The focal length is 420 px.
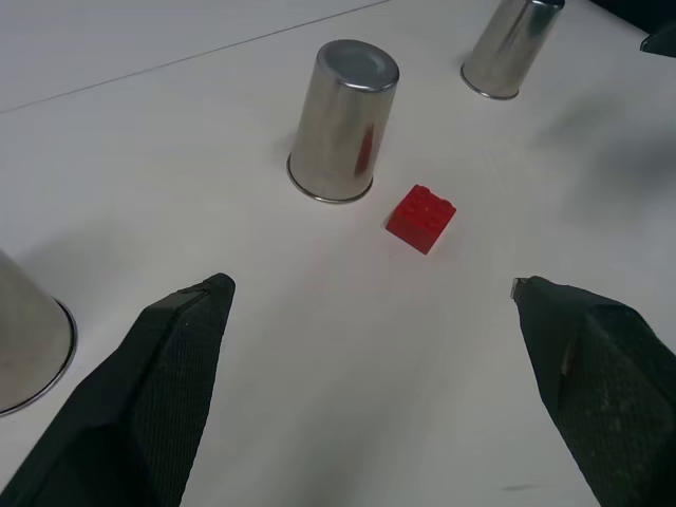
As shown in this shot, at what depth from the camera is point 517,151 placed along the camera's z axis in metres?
0.343

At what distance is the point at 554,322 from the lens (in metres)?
0.081

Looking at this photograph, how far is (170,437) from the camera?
0.066 meters

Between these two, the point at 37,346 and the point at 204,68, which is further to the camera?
the point at 204,68

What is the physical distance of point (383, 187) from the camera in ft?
0.948

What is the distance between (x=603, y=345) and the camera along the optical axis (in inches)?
2.63

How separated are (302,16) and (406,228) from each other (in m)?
0.256

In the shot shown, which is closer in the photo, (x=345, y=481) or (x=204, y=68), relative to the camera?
(x=345, y=481)

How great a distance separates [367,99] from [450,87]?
7.64 inches

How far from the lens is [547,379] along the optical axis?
0.272 ft

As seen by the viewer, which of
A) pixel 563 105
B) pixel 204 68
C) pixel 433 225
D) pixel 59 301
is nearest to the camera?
pixel 59 301

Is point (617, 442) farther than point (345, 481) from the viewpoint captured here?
No

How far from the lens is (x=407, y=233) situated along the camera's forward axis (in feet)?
0.855

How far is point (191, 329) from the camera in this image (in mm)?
77

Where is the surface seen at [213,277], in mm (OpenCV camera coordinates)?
(-30, 5, 101)

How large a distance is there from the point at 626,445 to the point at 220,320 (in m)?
0.079

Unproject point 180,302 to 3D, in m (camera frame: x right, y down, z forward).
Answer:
(-0.030, 0.009, 0.079)

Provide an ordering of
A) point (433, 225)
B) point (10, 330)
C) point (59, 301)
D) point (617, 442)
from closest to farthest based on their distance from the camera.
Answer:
point (617, 442) → point (10, 330) → point (59, 301) → point (433, 225)

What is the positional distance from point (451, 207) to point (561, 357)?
0.192m

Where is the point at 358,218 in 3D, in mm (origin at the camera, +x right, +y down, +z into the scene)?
(13, -24, 271)

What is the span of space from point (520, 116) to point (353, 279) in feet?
0.809

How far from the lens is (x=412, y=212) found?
0.254 meters

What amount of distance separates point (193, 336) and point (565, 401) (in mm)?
70
